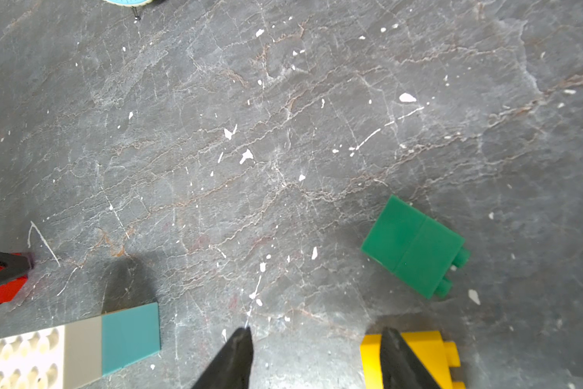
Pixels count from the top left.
Give the two-axis move, ignoring depth, that centers the gripper on the lego brick located at 131,341. Answer: Shift it 12.4 cm left and 7.2 cm down.
My fingers need to get to the green brick located at 416,247. Left or right, up or down, forward or back, by how much each? Answer: Move 4.6 cm right, 0.9 cm up and 3.9 cm forward.
How far ahead along the tool axis is the lego brick located at 131,341 from the TCP? Answer: Still 4.9 cm.
